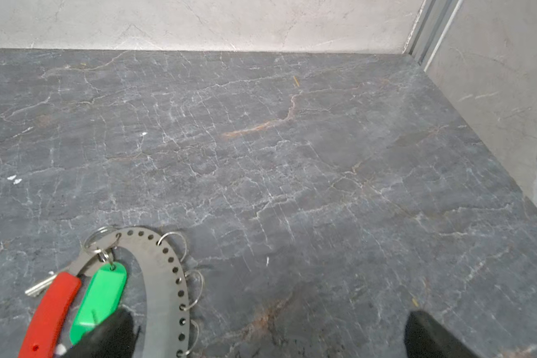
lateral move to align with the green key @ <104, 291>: 10.9 cm left.
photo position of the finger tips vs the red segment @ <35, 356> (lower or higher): Higher.
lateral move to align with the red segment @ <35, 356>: 13.4 cm left.
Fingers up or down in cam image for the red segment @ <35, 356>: Down.
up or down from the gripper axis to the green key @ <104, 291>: Down.
